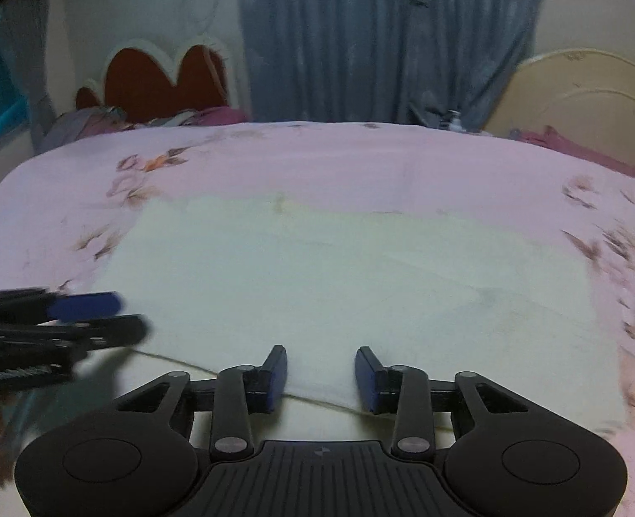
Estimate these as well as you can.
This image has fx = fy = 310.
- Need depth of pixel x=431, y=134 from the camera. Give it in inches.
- 15.6 in.
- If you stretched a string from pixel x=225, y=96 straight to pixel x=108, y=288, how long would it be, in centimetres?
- 157.6 cm.
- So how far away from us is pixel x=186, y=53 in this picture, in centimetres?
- 132.6 cm.
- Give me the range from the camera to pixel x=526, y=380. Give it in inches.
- 5.5 in.
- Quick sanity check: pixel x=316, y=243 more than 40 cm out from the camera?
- No.
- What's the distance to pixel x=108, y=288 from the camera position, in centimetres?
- 21.2 cm.
